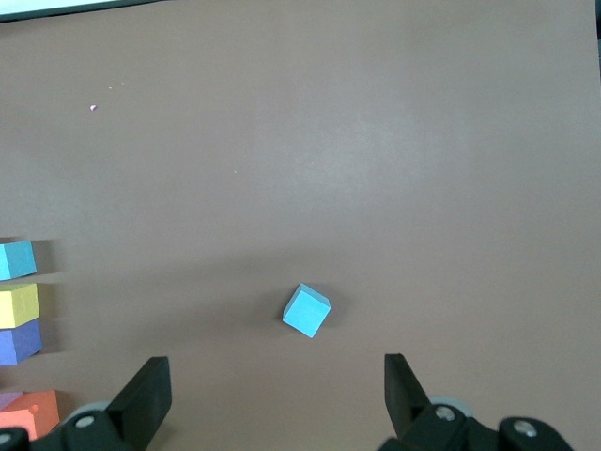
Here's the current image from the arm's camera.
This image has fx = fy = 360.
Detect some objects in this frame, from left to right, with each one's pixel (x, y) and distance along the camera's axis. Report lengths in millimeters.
blue cube: [17, 259], 608 mm
yellow cube: [19, 303], 611 mm
orange cube: [36, 412], 620 mm
light blue cube: [307, 309], 606 mm

